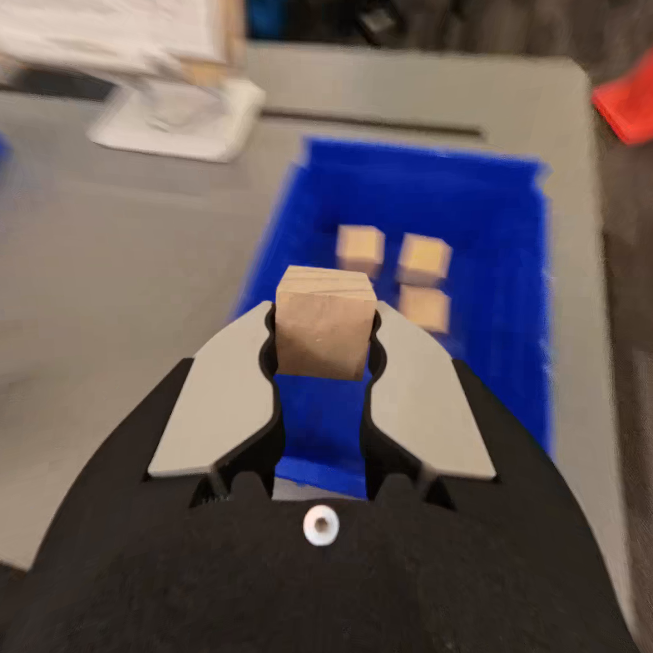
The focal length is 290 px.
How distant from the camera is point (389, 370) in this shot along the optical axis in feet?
0.288

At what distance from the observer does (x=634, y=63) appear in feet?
4.719

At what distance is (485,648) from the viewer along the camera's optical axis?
1.49 inches

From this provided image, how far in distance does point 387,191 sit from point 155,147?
1.163ft

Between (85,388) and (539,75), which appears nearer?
(85,388)

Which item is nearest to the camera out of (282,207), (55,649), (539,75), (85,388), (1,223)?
(55,649)

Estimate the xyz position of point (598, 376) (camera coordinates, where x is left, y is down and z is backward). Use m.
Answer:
(-0.262, 0.048, -0.279)

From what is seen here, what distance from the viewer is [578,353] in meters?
0.288

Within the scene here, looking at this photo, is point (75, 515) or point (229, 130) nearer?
point (75, 515)

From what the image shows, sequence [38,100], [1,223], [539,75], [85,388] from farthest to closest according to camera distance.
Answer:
[38,100], [539,75], [1,223], [85,388]

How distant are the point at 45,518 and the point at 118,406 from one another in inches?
4.28

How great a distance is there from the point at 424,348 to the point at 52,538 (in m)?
0.098

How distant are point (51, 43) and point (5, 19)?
0.166ft

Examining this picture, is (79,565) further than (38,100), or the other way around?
(38,100)

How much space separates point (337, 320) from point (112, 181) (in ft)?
1.542

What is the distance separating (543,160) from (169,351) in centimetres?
51.5

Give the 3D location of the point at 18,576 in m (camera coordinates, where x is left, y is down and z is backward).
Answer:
(0.288, 0.234, -0.267)

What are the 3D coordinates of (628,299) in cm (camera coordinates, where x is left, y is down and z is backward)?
(-108.2, -9.7, -103.8)

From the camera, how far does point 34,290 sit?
1.140 feet

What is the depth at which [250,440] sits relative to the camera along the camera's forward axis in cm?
6.7

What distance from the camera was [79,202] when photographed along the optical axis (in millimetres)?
394

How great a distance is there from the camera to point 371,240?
0.299 meters

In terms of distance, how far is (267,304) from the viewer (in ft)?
0.393
